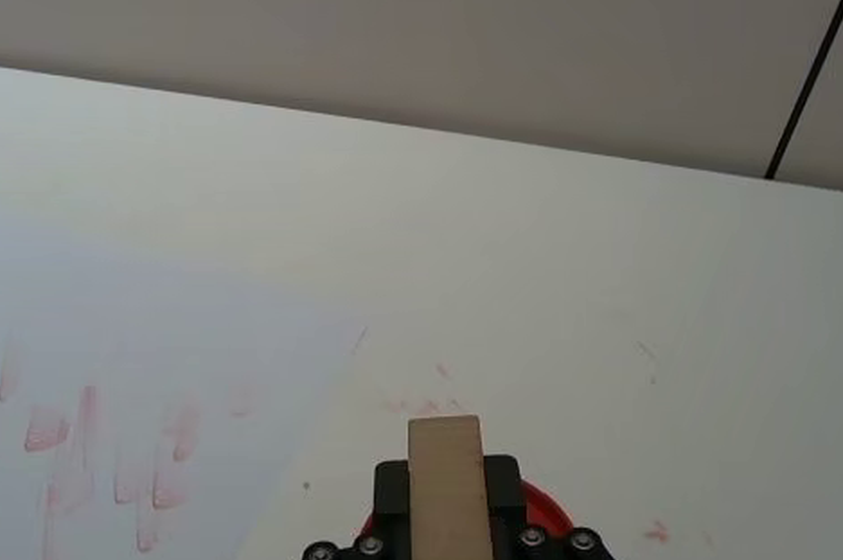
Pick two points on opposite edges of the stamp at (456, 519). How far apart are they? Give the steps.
True span ≈ 1.6 cm
Edge pixels: (411, 522), (488, 518)
Span in the image = √((488 − 411)² + (522 − 518)²) = 77 px
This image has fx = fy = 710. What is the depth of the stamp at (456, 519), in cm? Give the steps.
Distance from the camera = focal length × true span / span in the image = 710 × 1.6 / 77 = 14.8 cm
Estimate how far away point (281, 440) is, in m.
0.25
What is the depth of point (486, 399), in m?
0.27
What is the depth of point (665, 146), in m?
0.39
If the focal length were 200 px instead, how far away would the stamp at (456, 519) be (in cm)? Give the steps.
Distance from the camera = focal length × true span / span in the image = 200 × 1.6 / 77 = 4.2 cm
